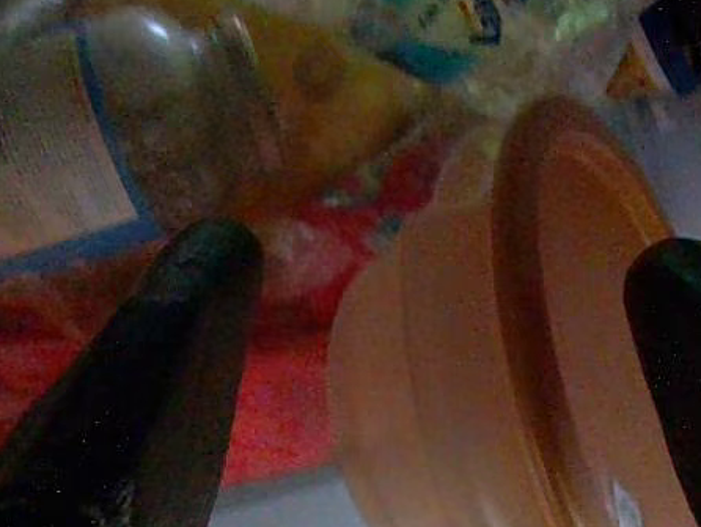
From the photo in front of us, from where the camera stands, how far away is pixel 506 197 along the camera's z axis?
0.115 meters

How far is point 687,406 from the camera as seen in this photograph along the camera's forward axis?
83 millimetres

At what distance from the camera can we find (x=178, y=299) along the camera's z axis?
0.077 m

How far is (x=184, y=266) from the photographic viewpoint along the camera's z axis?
0.270ft

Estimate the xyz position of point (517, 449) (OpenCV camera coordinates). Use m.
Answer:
(0.027, 0.030, 0.103)

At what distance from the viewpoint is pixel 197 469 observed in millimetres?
71

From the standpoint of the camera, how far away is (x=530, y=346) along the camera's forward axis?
0.106 m

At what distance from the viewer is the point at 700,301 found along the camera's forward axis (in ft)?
0.257

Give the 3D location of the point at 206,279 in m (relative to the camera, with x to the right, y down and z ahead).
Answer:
(-0.018, 0.002, 0.082)

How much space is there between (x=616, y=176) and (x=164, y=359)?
5.31 inches

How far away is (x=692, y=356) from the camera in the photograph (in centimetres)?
8.1

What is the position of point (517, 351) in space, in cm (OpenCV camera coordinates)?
(2.8, 1.5, 10.5)

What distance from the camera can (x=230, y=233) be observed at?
0.312ft
